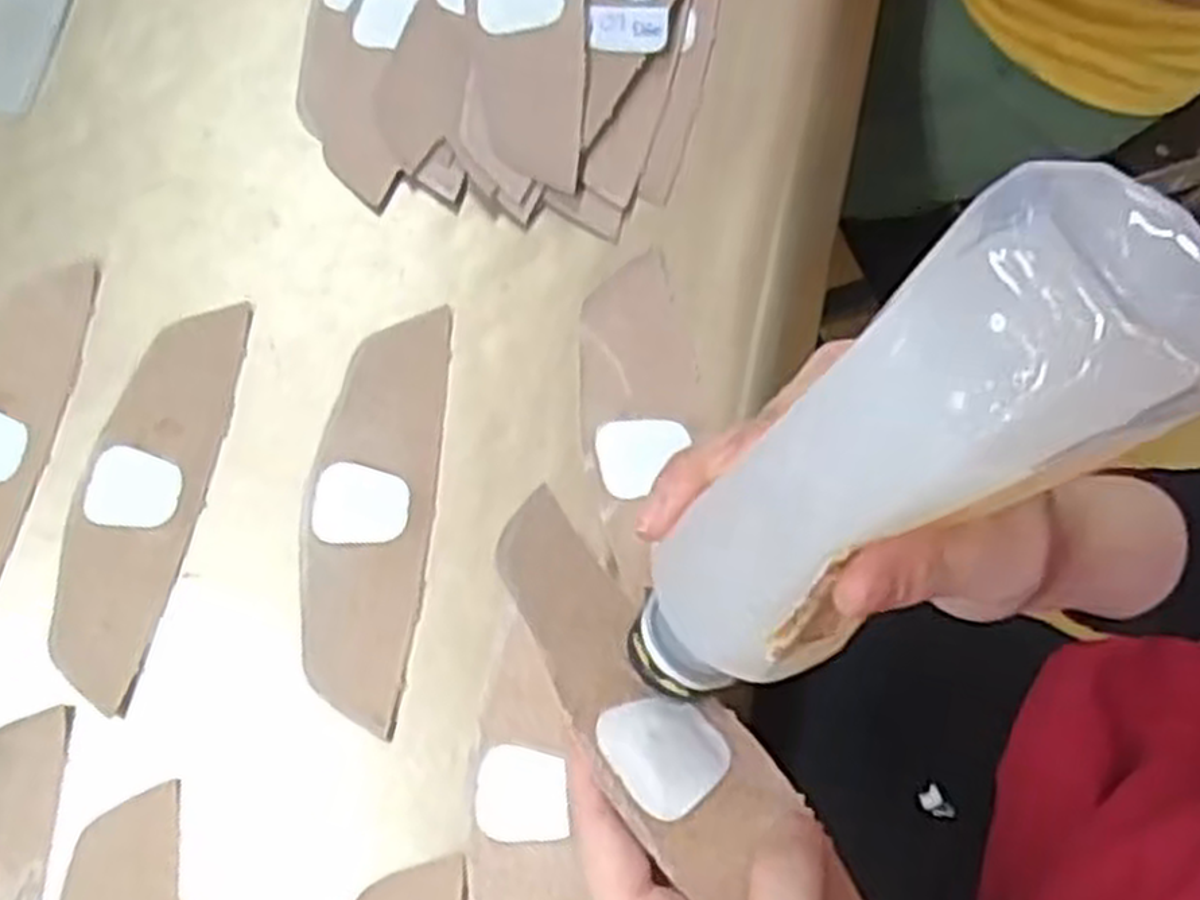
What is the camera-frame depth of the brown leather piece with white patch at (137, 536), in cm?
45.0
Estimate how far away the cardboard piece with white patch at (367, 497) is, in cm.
44.1
